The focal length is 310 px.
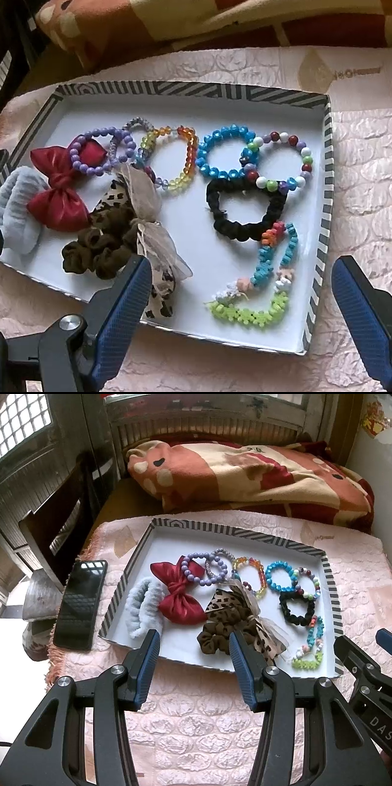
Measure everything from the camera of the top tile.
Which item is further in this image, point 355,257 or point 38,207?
point 38,207

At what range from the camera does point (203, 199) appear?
264mm

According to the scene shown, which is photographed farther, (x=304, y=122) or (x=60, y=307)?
(x=304, y=122)

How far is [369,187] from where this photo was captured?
0.779 feet

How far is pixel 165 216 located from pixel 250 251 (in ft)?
0.259

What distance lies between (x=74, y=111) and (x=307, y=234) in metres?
0.311

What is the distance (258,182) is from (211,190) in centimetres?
4.0

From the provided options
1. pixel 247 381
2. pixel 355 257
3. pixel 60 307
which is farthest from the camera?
pixel 60 307

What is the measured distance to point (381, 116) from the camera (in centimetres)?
27.4

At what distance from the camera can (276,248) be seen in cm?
22.7

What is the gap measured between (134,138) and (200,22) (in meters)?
0.158

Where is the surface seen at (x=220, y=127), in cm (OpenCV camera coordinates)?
(2.4, -6.7, 29.6)

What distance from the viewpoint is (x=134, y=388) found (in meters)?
0.196

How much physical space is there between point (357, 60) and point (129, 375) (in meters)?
0.393

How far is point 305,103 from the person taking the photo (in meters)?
0.268

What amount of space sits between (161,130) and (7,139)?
247mm

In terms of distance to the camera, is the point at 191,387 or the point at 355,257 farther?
the point at 355,257

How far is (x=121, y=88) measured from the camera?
12.85 inches

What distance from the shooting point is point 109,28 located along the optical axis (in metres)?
0.318

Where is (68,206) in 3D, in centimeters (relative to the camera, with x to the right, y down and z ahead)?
(-12.2, 1.1, 27.2)

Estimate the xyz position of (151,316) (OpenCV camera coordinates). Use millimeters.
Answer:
(-35, 90, 214)

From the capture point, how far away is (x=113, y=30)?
321 mm

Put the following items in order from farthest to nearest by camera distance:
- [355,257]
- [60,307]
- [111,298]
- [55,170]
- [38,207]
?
[55,170] → [38,207] → [60,307] → [355,257] → [111,298]
